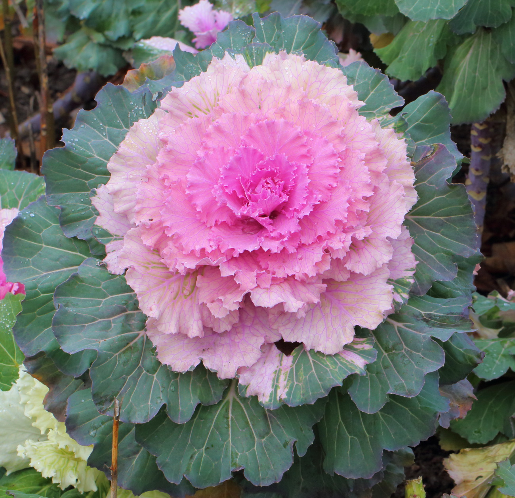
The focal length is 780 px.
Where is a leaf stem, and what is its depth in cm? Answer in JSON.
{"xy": [479, 168], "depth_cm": 71.1}
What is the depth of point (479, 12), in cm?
59.6
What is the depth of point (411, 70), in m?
0.649
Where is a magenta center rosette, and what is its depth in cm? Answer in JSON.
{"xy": [257, 216], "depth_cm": 42.0}
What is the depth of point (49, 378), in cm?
47.5
